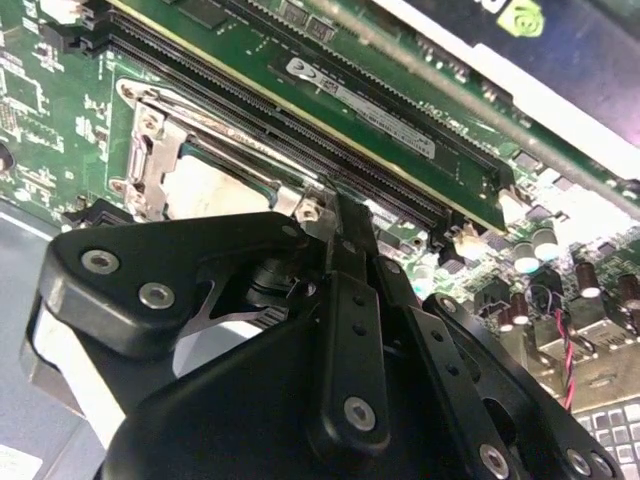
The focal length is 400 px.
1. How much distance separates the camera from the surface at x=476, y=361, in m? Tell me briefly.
The camera is separated from the surface at x=476, y=361 by 0.106m.
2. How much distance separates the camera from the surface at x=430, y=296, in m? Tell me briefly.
The camera is separated from the surface at x=430, y=296 by 0.124m.
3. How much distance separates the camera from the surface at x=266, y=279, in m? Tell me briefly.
The camera is separated from the surface at x=266, y=279 by 0.114m.
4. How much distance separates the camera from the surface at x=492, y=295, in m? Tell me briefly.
The camera is separated from the surface at x=492, y=295 by 0.167m.
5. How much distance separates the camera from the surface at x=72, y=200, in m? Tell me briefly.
The camera is separated from the surface at x=72, y=200 by 0.208m.
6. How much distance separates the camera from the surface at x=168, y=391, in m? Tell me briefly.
The camera is separated from the surface at x=168, y=391 by 0.061m.
